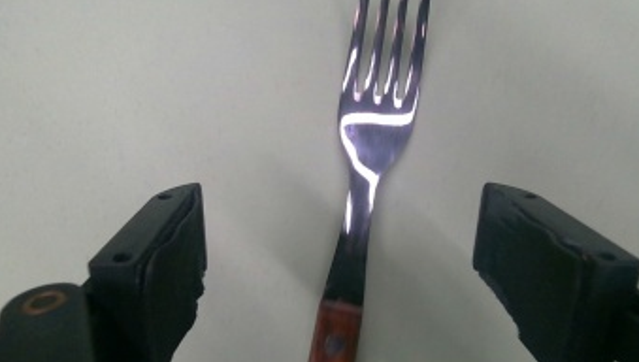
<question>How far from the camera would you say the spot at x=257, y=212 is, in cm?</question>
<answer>It's roughly 13.8 cm from the lens.</answer>
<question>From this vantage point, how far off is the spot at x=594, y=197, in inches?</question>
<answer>I'd estimate 5.0 in.</answer>
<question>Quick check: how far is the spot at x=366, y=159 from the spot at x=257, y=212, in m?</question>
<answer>It's about 0.041 m.</answer>
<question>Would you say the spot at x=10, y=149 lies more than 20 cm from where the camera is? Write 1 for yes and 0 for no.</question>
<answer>0</answer>
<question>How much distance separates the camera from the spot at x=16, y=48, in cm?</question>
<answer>Looks like 15.4 cm.</answer>
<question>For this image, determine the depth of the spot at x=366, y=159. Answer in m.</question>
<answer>About 0.136 m.</answer>
